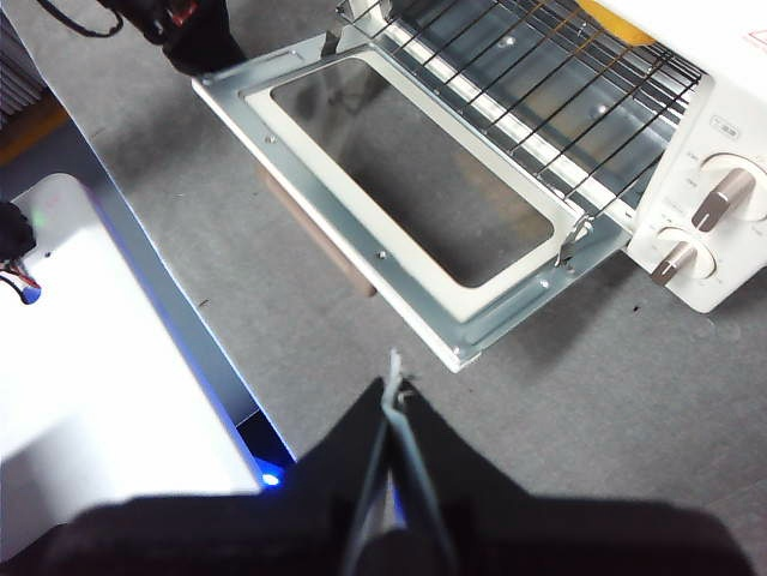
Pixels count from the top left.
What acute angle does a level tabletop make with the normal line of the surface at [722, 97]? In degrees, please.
0
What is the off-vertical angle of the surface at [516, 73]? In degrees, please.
86
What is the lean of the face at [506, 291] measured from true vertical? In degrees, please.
57
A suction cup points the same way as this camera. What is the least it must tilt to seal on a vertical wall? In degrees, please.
68
